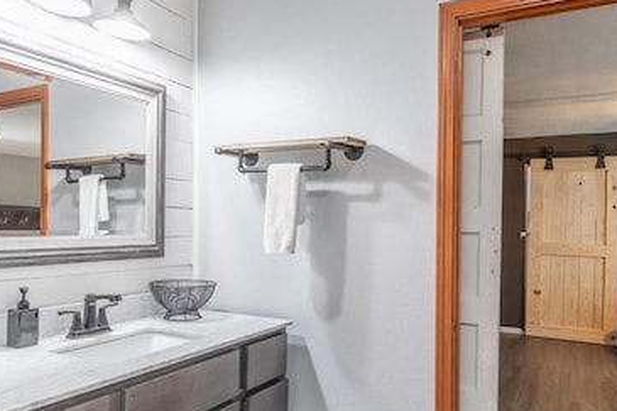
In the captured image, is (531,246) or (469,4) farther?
(531,246)

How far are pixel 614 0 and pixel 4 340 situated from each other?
7.68 feet

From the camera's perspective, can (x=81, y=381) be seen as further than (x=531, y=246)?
No

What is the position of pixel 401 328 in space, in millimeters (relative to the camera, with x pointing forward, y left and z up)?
(2000, -367, -491)

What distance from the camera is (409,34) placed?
6.66ft

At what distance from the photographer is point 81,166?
199cm

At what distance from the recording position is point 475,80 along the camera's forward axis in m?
2.11

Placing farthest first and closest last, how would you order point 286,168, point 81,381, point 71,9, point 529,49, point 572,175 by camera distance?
point 572,175 → point 529,49 → point 286,168 → point 71,9 → point 81,381

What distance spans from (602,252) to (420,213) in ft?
14.6

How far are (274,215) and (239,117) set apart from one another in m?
0.58

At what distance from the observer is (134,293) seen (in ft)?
7.07

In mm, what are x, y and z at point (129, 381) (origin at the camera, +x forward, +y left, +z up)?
(1418, 509, -500)

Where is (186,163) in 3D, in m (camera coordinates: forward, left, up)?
(2.46, 0.59, 0.20)

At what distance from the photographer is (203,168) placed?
8.11 feet

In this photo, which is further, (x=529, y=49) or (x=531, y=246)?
(x=531, y=246)

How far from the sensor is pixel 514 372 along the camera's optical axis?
4433mm

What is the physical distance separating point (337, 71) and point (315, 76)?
105 mm

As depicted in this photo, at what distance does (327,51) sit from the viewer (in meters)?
2.20

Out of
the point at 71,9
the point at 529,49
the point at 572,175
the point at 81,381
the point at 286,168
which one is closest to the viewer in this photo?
the point at 81,381

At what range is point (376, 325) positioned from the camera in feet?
6.73

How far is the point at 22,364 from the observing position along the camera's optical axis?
1.44 m

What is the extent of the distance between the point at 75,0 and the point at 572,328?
5788mm

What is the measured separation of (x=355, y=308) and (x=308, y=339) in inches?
10.6
